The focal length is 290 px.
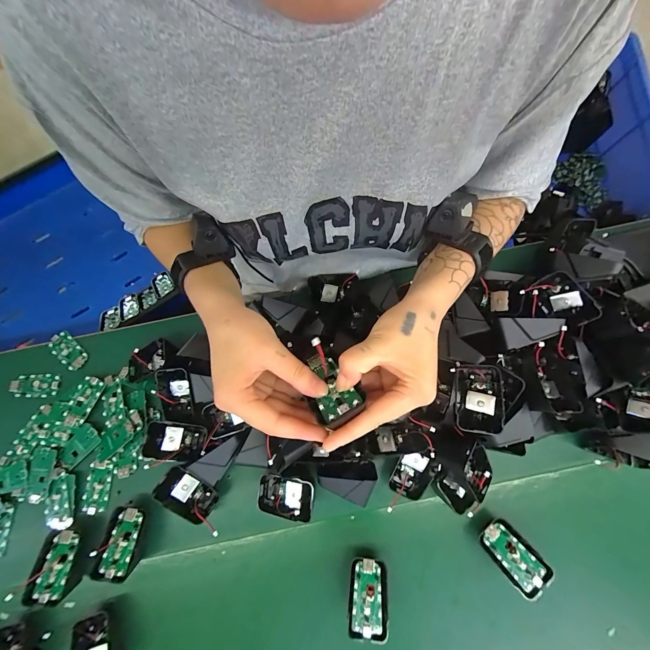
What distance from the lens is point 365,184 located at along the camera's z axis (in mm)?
241

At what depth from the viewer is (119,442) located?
38.3cm

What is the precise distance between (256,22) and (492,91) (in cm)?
14.8

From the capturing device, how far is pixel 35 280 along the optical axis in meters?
0.755

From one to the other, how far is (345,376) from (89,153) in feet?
0.917

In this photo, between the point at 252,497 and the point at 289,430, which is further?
the point at 252,497

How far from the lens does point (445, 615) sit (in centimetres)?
35.2

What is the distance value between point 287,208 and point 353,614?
429 millimetres

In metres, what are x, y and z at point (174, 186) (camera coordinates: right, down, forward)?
(-0.126, -0.116, 0.246)

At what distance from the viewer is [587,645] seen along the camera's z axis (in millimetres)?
343

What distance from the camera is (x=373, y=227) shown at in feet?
0.905

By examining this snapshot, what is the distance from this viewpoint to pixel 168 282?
2.195 feet

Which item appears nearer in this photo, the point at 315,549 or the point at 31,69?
the point at 31,69

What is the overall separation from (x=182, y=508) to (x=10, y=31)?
0.424 m

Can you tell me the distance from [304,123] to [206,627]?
612 mm

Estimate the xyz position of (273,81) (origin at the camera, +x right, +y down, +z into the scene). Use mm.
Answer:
(-30, -140, 170)

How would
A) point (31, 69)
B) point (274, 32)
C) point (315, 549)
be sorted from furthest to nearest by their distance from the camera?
point (315, 549) → point (31, 69) → point (274, 32)

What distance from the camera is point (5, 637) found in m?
0.343

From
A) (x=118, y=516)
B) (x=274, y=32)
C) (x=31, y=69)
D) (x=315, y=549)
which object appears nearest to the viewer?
(x=274, y=32)

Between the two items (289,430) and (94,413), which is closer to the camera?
(289,430)

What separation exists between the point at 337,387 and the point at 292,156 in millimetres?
176

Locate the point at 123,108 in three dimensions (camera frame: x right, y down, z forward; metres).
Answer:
(-0.131, -0.141, 0.192)

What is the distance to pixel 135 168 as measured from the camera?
9.73 inches
